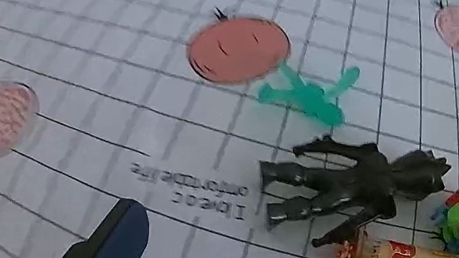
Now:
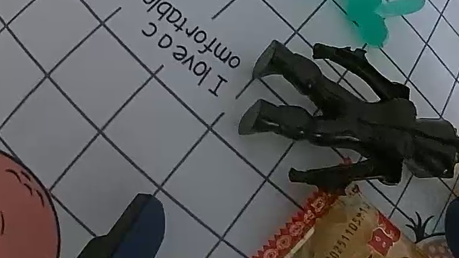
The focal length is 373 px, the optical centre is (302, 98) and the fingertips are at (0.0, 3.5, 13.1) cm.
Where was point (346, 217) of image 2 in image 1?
[366, 256]
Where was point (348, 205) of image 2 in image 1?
[364, 247]
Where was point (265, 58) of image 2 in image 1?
[260, 177]
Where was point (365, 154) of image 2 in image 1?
[361, 205]
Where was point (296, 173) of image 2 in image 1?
[317, 241]
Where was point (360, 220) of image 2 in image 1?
[377, 253]
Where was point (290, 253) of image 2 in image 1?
out of view
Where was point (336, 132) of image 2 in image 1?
[331, 201]
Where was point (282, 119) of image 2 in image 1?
[288, 210]
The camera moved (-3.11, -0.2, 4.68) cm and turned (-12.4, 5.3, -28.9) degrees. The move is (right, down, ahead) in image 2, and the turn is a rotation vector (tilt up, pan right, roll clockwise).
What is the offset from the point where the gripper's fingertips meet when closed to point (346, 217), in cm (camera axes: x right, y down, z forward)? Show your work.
In image 1: (366, 256)
Lens distortion: significant, but it mostly cancels in the depth
Corrected for the turn = (366, 256) rotated by (12.4, -5.3, 28.9) degrees = (270, 172)
Disparity in x = 270 - 346 = -76 px
Pixels from centre = 270 - 302 = -32 px
Depth = (focal length * move right - pixels from centre * move ahead) / disparity = (373 * (-3.11) - (-32) * 4.68) / (-76) = (-1160.03 - (-149.76)) / (-76) = -1010.27 / (-76) = 13.3 cm
Right of the camera ≈ 1.7 cm
Down from the camera ≈ 4.4 cm
Offset = (right, down, depth) - fingertips = (1.7, 4.4, 13.3) - (0.0, 3.5, 13.1) = (1.7, 0.9, 0.2) cm
Between the fingers? yes
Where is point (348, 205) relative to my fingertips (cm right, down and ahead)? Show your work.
In image 1: (364, 247)
Lens distortion: significant, but it mostly cancels in the depth
Corrected for the turn = (364, 247) rotated by (12.4, -5.3, 28.9) degrees = (272, 164)
Disparity in x = 272 - 348 = -76 px
Pixels from centre = 272 - 302 = -30 px
Depth = (focal length * move right - pixels from centre * move ahead) / disparity = (373 * (-3.11) - (-30) * 4.68) / (-76) = (-1160.03 - (-140.4)) / (-76) = -1019.63 / (-76) = 13.4 cm
Right of the camera ≈ 1.7 cm
Down from the camera ≈ 4.0 cm
Offset = (right, down, depth) - fingertips = (1.7, 4.0, 13.4) - (0.0, 3.5, 13.1) = (1.7, 0.5, 0.3) cm
Between the fingers? yes
